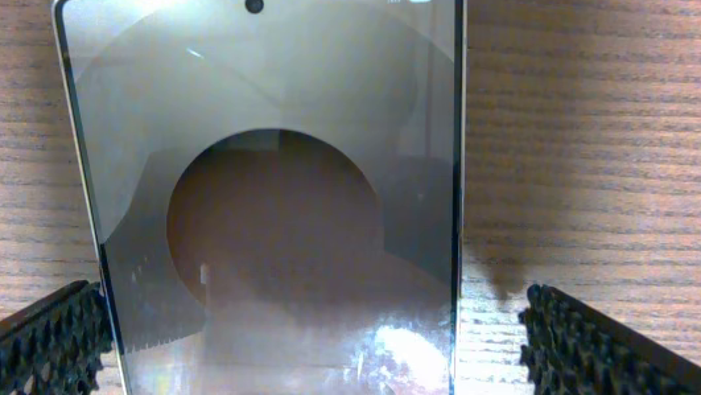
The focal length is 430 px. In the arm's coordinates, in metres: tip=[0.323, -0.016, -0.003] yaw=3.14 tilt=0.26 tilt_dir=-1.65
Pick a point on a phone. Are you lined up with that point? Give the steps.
Phone: at (264, 86)
Where the gripper would land: (321, 309)
Gap right in the picture: about -0.012 m
Gap up in the picture: about 0.049 m
Picture right, in the arm's axes = (cos(yaw), sin(yaw)) = (cos(3.14), sin(3.14)) = (-1.000, 0.002)
Picture up, in the arm's axes = (-sin(yaw), cos(yaw)) = (-0.002, -1.000)
Move = gap right * picture right + gap up * picture up = -0.012 * (-1.000, 0.002) + 0.049 * (-0.002, -1.000) = (0.012, -0.049) m
Target = tip + move = (0.323, -0.016) + (0.012, -0.049) = (0.335, -0.065) m
Distance to move = sqrt(0.012^2 + (-0.049)^2) = 0.050 m
Lined up (within 0.02 m)? 0.050 >= 0.02, so no
